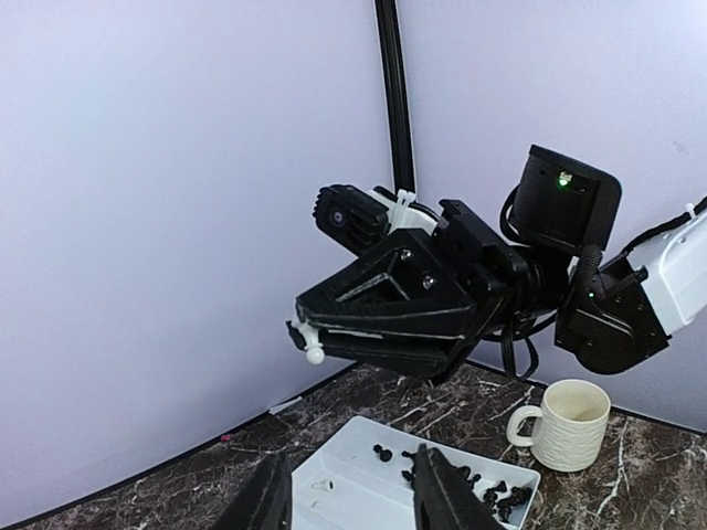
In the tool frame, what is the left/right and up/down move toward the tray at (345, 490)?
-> Left: 0.2 cm, then down: 33.1 cm
